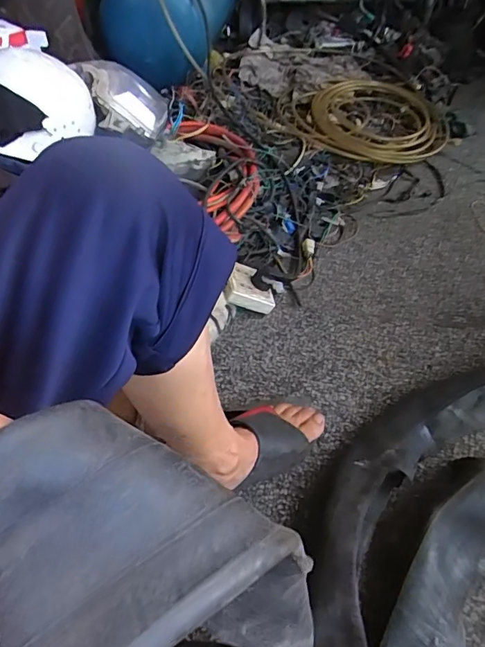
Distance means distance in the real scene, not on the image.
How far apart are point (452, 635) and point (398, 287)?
0.53 m

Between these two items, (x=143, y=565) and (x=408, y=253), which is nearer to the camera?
(x=143, y=565)

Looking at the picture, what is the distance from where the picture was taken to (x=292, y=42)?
4.982 ft

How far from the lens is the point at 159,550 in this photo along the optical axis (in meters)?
0.15

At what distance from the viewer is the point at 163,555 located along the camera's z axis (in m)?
0.15

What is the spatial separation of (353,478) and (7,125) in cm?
70.2

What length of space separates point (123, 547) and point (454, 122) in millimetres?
1365

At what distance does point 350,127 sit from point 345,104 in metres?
0.17

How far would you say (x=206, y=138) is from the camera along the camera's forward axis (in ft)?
3.35

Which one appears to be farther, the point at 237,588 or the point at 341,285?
the point at 341,285

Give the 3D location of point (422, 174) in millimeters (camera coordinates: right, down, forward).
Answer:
(423, -350, 1077)

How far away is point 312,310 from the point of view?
78.3cm

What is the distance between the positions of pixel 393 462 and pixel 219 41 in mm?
1649

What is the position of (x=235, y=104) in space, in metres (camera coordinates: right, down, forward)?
(-0.016, -0.521, 1.095)

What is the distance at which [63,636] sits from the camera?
129 millimetres

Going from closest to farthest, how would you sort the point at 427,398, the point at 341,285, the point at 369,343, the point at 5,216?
the point at 5,216 → the point at 427,398 → the point at 369,343 → the point at 341,285

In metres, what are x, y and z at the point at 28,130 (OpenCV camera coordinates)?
(-0.336, -0.303, 0.722)

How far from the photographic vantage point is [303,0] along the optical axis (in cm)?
165.1

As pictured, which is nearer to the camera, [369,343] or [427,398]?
[427,398]

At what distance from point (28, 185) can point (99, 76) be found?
2.546 ft

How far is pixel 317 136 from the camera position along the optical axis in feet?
3.48

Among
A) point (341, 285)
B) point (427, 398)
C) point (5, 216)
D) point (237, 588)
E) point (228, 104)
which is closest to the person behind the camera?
point (237, 588)

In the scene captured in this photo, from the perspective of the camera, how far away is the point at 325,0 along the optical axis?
1.67 meters
